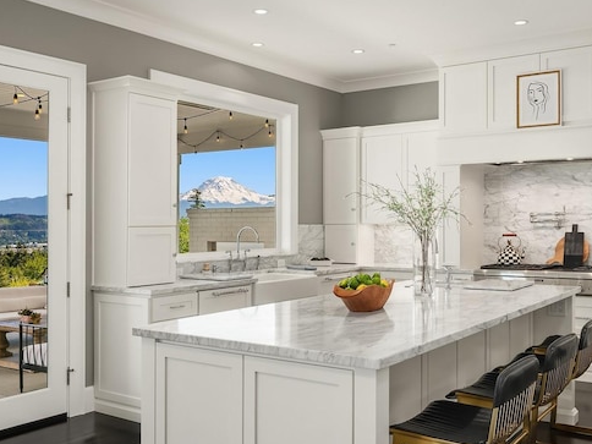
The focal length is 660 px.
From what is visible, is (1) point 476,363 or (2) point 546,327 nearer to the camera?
(1) point 476,363

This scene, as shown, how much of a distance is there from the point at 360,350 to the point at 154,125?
3.21 m

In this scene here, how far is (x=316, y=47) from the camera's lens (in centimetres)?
628

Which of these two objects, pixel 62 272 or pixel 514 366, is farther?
pixel 62 272

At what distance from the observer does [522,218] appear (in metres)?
6.57

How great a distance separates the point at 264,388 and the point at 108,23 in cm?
364

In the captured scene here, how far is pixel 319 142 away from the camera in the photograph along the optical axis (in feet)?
24.9

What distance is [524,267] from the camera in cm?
616

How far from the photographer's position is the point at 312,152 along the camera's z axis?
24.5ft

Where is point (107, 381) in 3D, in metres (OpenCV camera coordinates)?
(-1.38, 1.16, 4.92)

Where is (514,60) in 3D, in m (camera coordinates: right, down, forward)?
(2.02, -1.49, 6.02)

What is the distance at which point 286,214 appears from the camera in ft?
23.3

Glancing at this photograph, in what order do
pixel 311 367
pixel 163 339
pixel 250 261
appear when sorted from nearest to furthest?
pixel 311 367, pixel 163 339, pixel 250 261

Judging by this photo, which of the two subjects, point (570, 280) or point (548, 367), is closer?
point (548, 367)

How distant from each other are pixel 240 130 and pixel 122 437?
137 inches

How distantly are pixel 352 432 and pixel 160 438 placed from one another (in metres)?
0.98

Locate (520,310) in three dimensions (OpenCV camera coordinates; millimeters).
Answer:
(1154, 453, 3357)

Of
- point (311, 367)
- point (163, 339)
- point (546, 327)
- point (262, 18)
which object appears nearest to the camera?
point (311, 367)

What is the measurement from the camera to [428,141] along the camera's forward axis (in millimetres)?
6832

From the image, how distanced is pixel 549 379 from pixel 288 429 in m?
1.39

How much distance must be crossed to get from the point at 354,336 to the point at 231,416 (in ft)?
1.91

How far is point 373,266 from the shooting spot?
7043 mm

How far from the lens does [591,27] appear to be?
18.1 ft
